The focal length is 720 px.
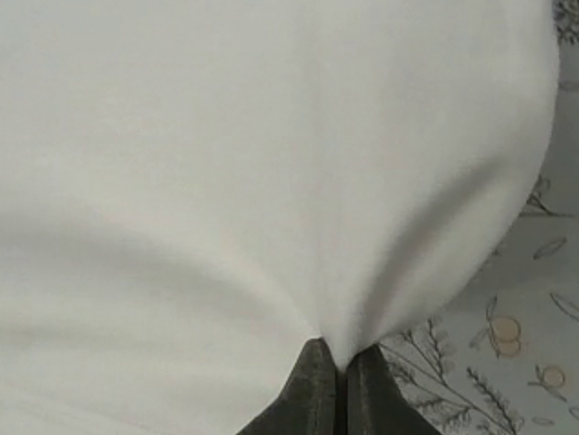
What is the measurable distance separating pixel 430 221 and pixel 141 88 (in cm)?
12.8

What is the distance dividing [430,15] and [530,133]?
0.042 meters

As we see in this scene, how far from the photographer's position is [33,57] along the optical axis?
10.57 inches

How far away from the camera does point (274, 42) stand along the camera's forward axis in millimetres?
214

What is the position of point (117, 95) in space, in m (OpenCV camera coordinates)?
(-0.057, -0.040, 0.248)

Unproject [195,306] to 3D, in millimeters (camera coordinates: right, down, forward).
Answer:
(-28, 28, 222)

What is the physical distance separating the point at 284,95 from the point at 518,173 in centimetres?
7.9

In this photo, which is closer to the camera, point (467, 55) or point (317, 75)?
point (467, 55)

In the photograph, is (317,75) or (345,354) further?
(317,75)

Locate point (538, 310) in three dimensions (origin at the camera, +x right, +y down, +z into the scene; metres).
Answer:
(0.073, 0.027, 0.203)

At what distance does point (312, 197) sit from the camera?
0.656 ft

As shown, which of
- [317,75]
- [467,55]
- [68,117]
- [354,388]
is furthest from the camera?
[68,117]

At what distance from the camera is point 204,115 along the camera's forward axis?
0.229m

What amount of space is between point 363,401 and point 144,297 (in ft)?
0.464

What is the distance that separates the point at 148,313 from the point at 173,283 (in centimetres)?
1.4

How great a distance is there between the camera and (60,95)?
0.261m

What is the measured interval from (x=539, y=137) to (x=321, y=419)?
93mm

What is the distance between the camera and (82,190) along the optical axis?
252 millimetres

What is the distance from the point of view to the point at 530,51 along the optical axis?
0.539 ft

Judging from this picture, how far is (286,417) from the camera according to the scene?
0.098m

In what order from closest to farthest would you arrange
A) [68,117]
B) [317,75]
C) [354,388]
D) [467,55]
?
[354,388], [467,55], [317,75], [68,117]

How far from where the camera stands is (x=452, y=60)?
174 mm

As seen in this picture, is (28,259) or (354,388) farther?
(28,259)
